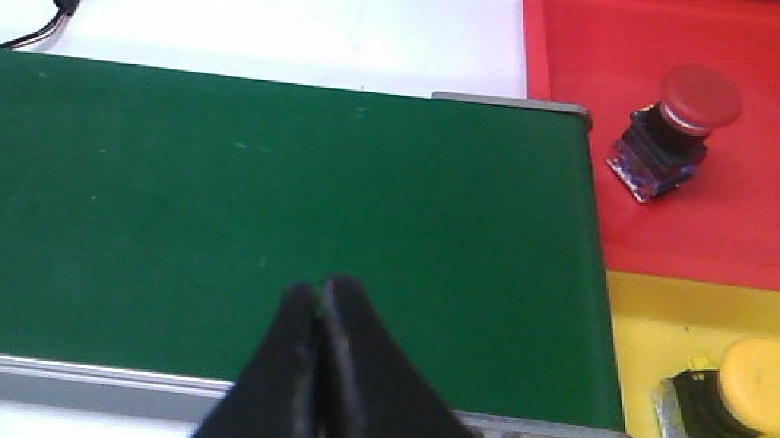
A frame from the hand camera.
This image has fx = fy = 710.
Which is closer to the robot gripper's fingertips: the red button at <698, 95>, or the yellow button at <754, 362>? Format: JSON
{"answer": "yellow button"}
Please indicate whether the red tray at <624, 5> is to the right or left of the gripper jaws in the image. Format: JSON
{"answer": "right"}
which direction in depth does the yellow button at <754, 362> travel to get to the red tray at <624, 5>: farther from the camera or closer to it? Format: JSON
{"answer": "farther"}
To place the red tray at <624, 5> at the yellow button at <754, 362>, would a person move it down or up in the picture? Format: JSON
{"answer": "down"}
